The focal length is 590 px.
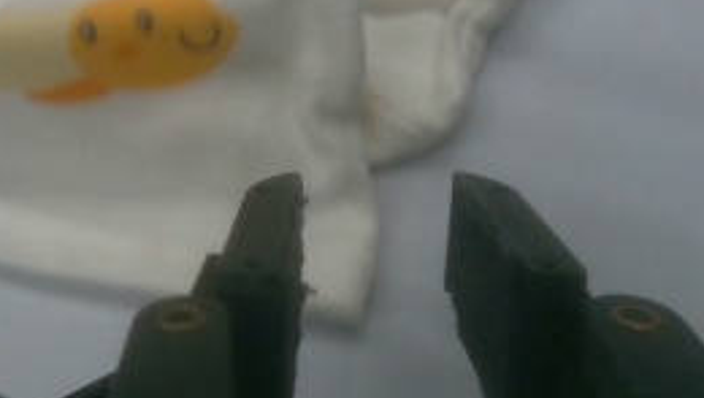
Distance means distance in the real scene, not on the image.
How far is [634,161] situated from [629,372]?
0.09m

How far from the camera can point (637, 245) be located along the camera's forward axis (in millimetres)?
133

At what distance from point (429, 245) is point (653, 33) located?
0.271ft

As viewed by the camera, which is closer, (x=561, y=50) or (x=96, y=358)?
(x=96, y=358)

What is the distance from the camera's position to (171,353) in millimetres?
62

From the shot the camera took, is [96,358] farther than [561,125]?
No

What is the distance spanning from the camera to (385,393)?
12.5 centimetres

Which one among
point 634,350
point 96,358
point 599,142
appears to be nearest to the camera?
point 634,350

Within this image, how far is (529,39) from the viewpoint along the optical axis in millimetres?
157

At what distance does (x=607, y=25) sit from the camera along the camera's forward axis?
6.14 inches

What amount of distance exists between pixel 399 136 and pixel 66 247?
8.1 cm

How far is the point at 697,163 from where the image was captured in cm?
13.9

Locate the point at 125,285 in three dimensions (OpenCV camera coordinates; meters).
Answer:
(-0.050, 0.019, 0.128)

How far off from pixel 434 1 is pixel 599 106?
0.167ft

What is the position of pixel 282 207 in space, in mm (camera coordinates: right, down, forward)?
(-10, 1, 86)

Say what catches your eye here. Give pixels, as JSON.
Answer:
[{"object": "garment", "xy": [161, 166]}]

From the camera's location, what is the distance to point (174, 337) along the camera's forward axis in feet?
0.21

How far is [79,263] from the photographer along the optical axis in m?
0.13
